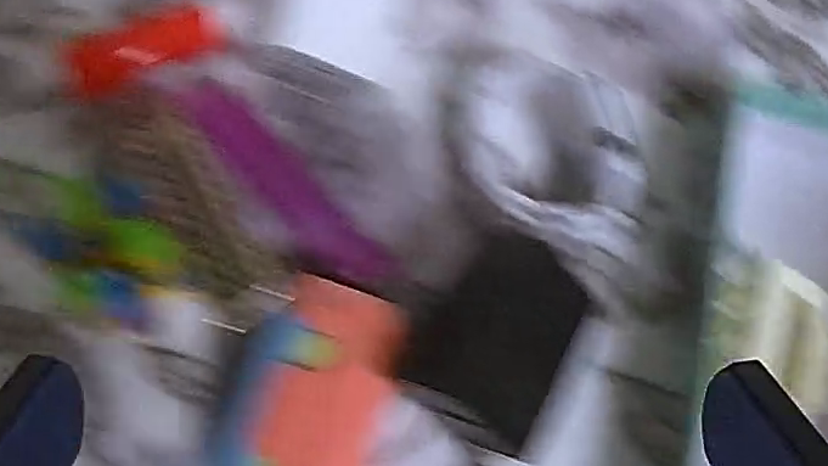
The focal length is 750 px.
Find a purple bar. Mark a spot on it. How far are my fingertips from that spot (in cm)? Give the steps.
Where the fingertips would meet: at (384, 336), depth ≈ 13.1 cm
Purple bar: at (254, 156), depth ≈ 22.1 cm
Ahead = object depth - fingertip depth = 22.1 - 13.1 = 9.0 cm
Right of the fingertips ≈ -3.9 cm
Down from the fingertips ≈ -3.0 cm
Straight-line distance = √(ahead² + right² + down²) = √(9.0² + (-3.9)² + (-3.0)²) = 10.3 cm
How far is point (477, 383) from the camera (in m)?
0.172
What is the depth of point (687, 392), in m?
0.212
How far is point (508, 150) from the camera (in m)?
0.240
